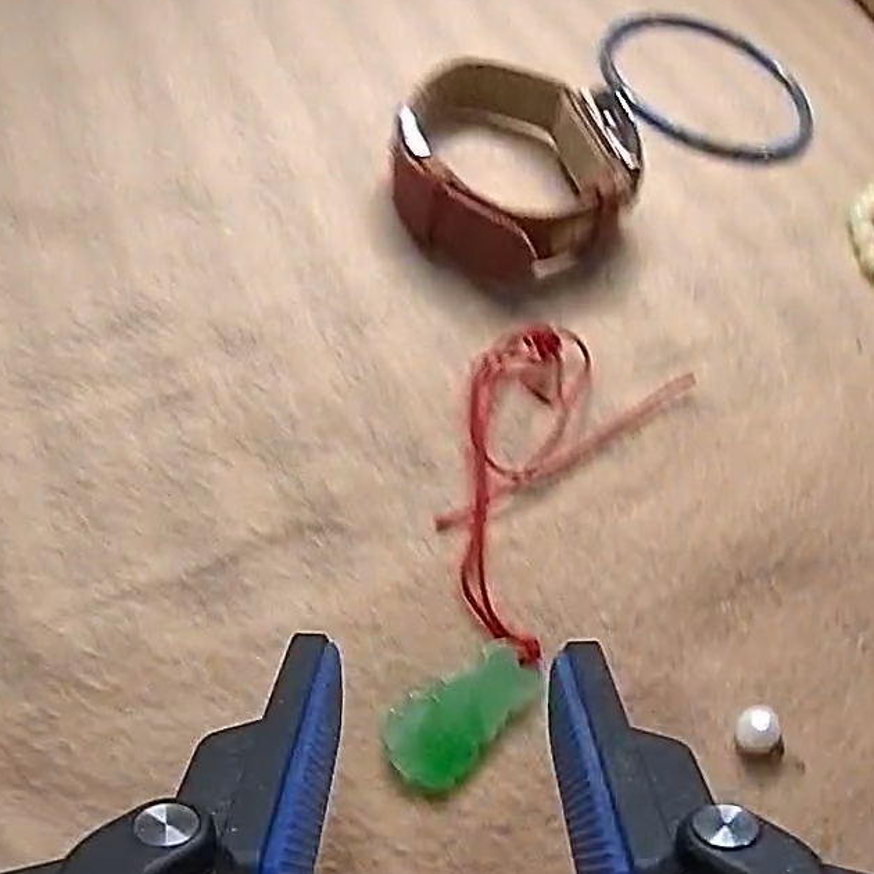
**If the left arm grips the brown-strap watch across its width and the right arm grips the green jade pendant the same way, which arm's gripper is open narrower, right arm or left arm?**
right arm

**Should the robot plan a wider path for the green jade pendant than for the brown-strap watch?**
no

